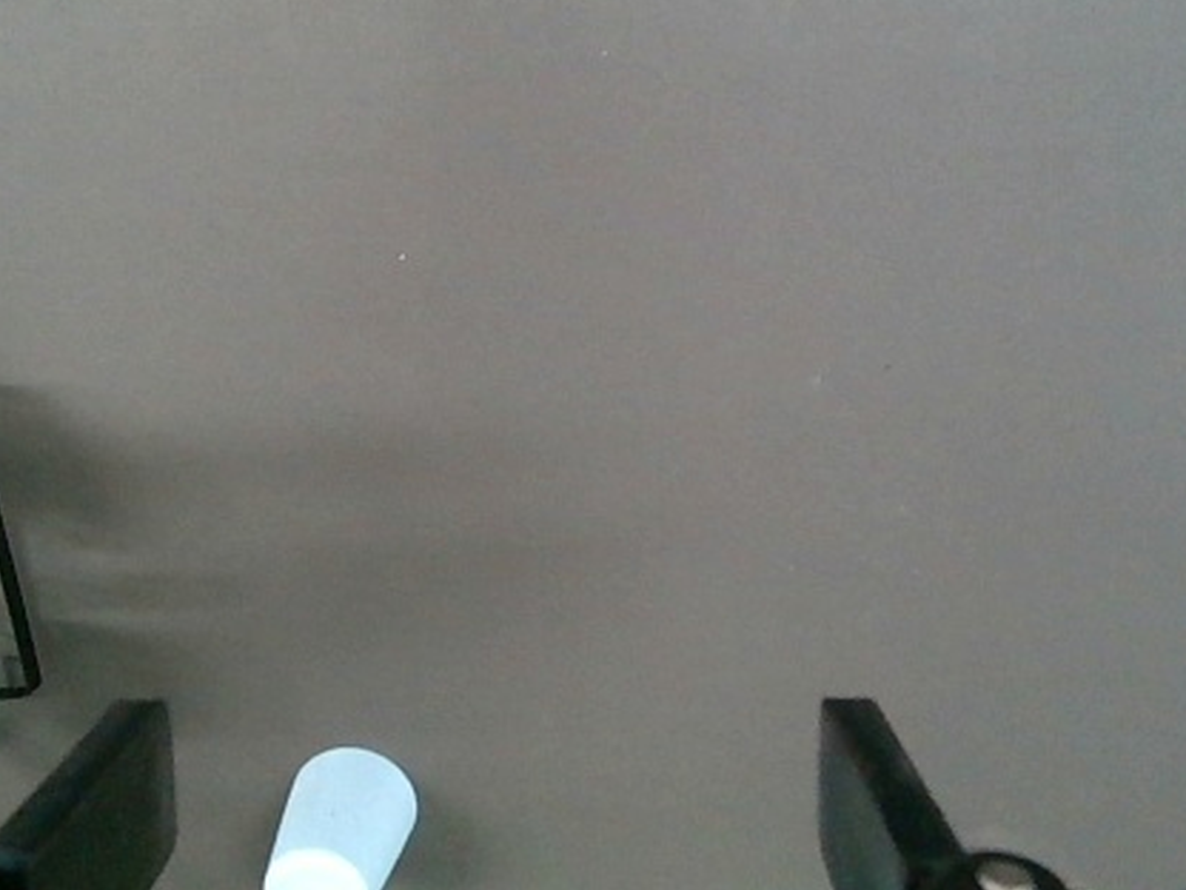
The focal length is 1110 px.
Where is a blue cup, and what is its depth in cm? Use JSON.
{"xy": [340, 845], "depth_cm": 57.6}
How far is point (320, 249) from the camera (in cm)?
58.1
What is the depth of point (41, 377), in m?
0.607
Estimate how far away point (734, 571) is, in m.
0.608
